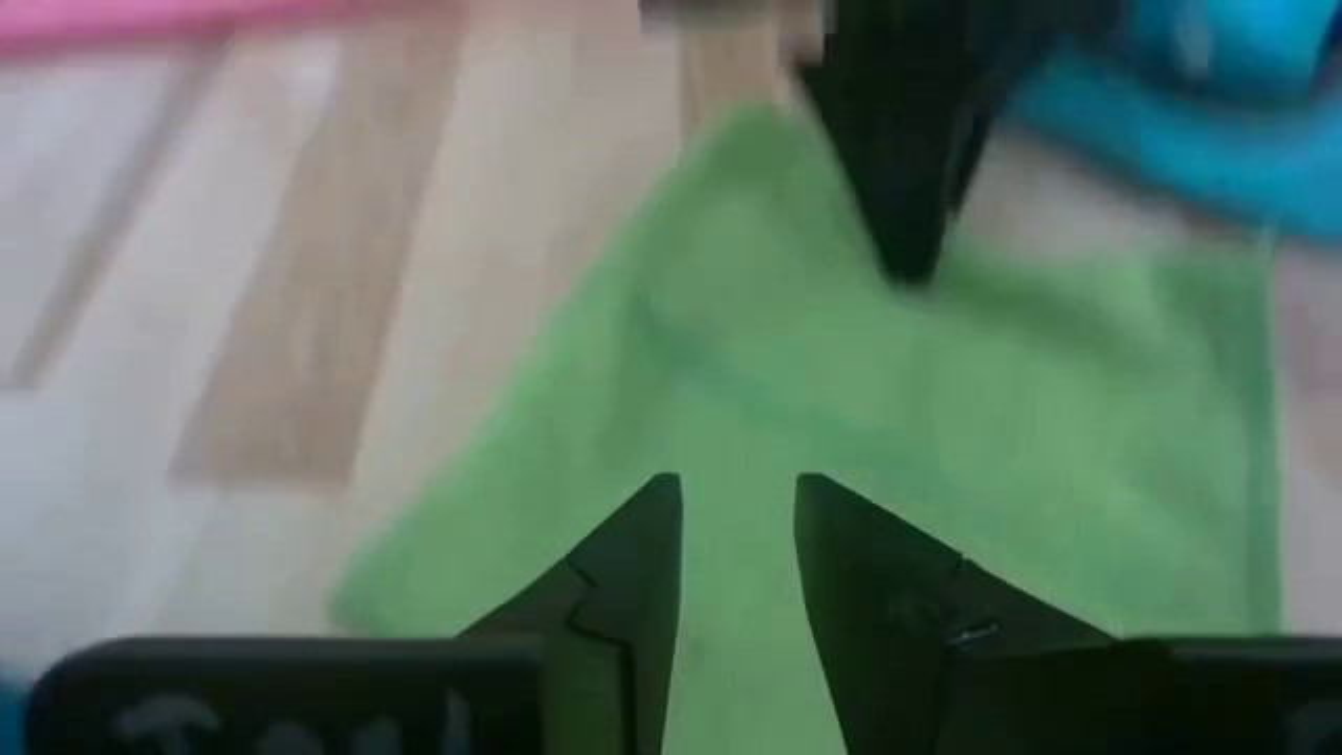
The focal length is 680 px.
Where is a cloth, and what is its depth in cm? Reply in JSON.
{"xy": [1032, 401], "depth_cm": 19.3}
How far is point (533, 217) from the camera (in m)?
0.224
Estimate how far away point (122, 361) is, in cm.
18.7
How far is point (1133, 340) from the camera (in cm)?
20.7
